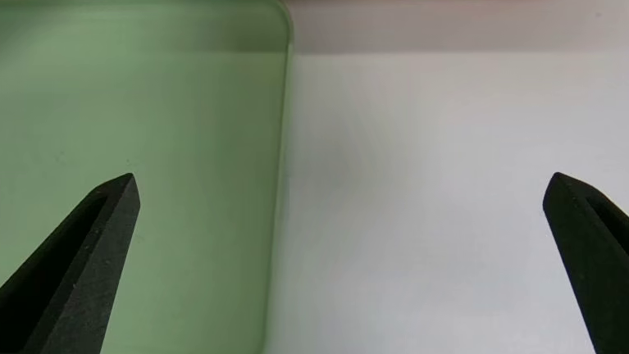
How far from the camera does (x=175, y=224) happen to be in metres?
0.363

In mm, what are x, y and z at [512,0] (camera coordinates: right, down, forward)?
(130, -116, 363)

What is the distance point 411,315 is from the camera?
331 millimetres

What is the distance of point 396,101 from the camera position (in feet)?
1.182

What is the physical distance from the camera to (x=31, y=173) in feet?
1.268

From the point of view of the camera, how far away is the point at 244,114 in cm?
37.2

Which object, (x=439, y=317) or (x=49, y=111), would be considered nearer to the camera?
(x=439, y=317)

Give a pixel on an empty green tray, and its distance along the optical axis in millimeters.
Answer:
(44,161), 387 millimeters

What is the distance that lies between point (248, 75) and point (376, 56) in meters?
0.089

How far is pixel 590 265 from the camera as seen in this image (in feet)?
0.328

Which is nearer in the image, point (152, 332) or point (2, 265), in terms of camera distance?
point (152, 332)

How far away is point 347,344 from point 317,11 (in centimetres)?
22.8

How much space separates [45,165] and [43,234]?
0.051 meters

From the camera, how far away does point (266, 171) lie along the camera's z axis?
0.362 meters

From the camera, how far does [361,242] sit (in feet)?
1.130

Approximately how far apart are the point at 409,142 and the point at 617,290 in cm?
26.6

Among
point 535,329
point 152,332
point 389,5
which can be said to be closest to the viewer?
point 535,329

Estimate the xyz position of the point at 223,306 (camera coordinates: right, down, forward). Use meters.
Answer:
(-0.061, 0.087, 0.348)
